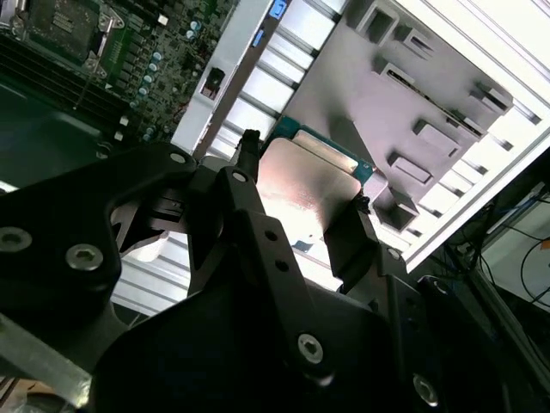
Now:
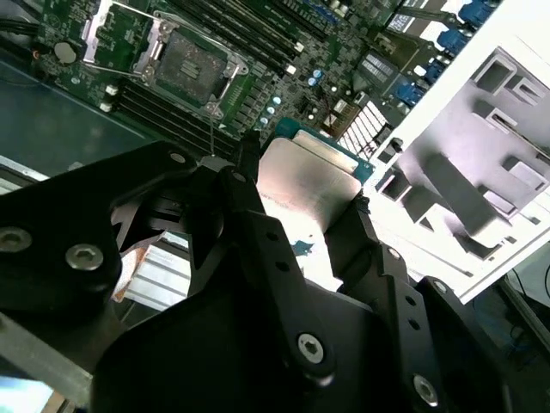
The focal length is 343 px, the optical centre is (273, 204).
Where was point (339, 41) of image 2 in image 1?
out of view
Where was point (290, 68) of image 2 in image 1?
[161, 18]
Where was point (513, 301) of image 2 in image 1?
[483, 293]
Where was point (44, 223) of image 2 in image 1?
on the gripper
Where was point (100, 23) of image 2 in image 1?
out of view
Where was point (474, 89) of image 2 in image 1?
[369, 44]
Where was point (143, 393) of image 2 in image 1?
on the gripper
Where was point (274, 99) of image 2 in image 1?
[154, 55]
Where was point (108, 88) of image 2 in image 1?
out of view
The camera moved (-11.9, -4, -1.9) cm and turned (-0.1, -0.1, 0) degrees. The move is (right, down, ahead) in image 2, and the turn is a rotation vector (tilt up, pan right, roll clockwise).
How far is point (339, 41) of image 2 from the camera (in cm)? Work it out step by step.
Same point in image 1: out of view, so can't triangulate
Depth ≈ 33.5 cm
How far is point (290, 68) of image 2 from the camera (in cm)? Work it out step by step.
Same point in image 1: (161, 18)
Lens distortion: small
Without the rotation = (161, 18) rotated by (0.1, 0.1, 0) degrees = (162, 17)
Shift in x = 162 − 290 = -128 px
Pixels from centre = 162 − 273 = -111 px
Depth = (focal length × move right − pixels from centre × move ahead) / shift = (343 × (-11.9) − (-111) × (-1.9)) / (-128) = (-4081.7 − 210.9) / (-128) = -4292.6 / (-128) = 33.5 cm
